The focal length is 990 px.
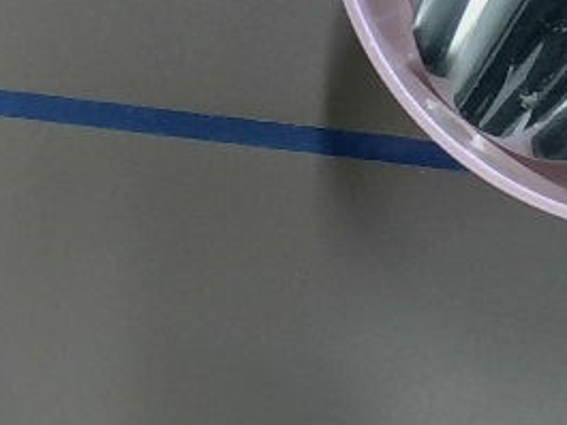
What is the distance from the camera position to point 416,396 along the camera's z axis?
0.370m

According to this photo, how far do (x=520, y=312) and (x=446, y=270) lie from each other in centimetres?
3.2

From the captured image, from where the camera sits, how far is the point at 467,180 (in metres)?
0.366

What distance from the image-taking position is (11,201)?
393mm

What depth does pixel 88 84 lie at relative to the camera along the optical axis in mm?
387

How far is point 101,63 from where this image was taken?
0.386m

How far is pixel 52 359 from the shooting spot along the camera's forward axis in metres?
0.392

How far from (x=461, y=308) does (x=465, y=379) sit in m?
0.027

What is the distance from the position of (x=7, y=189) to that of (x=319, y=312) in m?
0.129

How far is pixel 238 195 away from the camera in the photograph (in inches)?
14.93

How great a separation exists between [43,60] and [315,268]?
131mm

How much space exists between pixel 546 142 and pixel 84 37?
0.184 metres

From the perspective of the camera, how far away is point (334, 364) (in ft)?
1.230

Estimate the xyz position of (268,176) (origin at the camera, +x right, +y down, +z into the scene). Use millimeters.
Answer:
(-5, -14, 377)

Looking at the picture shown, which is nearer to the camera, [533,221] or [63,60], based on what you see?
[533,221]

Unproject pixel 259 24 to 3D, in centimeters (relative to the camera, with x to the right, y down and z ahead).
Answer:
(-0.9, -7.1, 37.6)

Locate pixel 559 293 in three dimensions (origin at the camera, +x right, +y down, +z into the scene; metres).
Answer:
(0.103, 0.030, 0.361)

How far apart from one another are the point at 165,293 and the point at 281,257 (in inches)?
1.84

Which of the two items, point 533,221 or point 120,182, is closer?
point 533,221

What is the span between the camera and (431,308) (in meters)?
0.369
